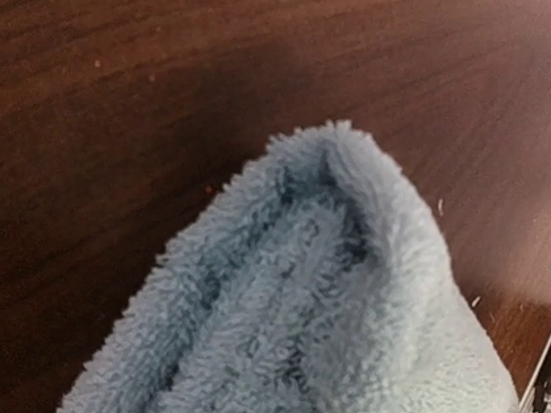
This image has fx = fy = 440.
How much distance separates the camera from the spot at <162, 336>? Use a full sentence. By my estimate, the spot at <162, 336> is 74 mm from the camera.
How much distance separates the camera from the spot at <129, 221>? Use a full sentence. By my estimate, the spot at <129, 221> is 76 mm from the camera.
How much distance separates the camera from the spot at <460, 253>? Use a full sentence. By my estimate, the spot at <460, 253> is 172 mm from the camera.
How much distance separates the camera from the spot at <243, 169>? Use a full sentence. By my estimate, the spot at <243, 169> is 91 mm from the camera.
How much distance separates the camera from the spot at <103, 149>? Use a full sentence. By my estimate, the spot at <103, 149> is 71 mm from the camera.
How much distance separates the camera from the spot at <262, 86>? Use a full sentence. By my estimate, the spot at <262, 86> is 93 mm from the camera.
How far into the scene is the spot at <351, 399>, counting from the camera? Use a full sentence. Seen from the camera, the spot at <351, 399> lies at a depth of 68 mm.
